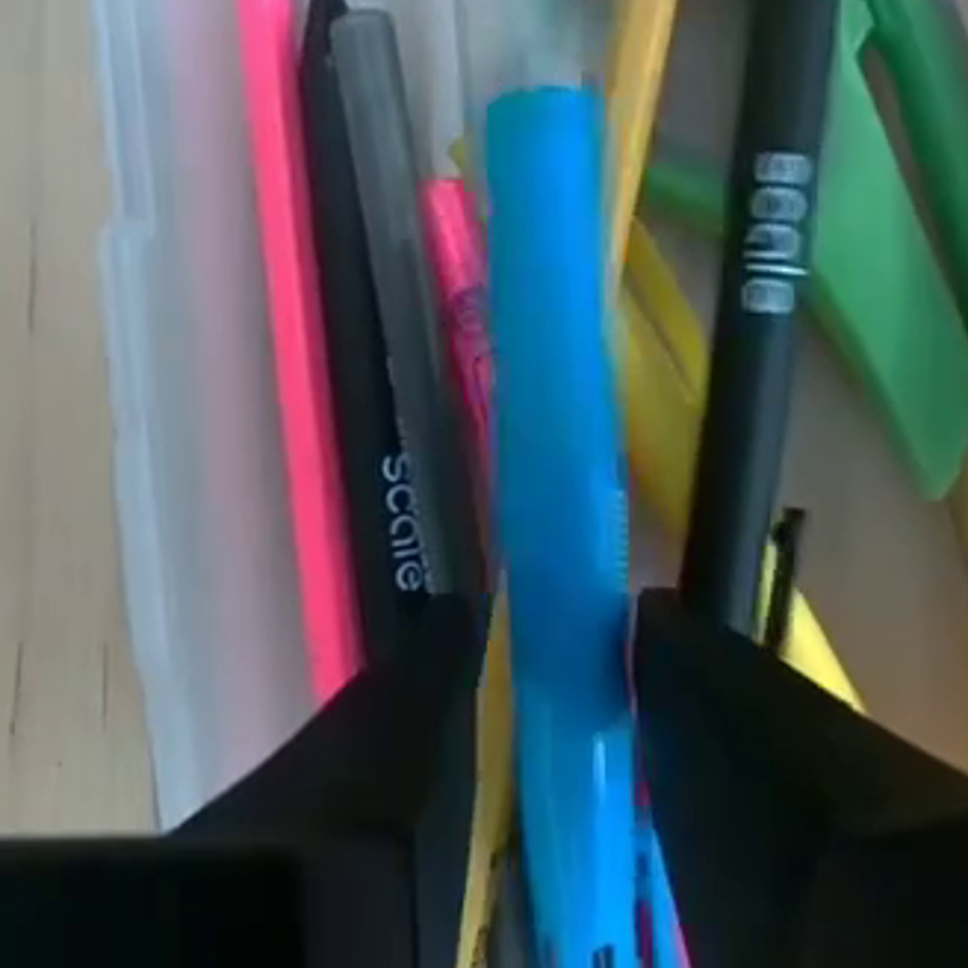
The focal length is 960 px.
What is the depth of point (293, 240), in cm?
12.4
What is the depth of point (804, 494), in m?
0.125
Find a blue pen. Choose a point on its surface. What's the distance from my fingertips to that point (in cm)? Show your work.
Where the fingertips would meet: pixel (553, 628), depth ≈ 10.9 cm
Blue pen: pixel (562, 467), depth ≈ 9.9 cm
Forward = object depth - fingertip depth = 9.9 - 10.9 = -1.0 cm
Right of the fingertips ≈ 0.0 cm
Down from the fingertips ≈ -1.8 cm
Straight-line distance = √(forward² + right² + down²) = √((-1.0)² + 0.0² + (-1.8)²) = 2.1 cm
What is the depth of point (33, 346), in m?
0.141
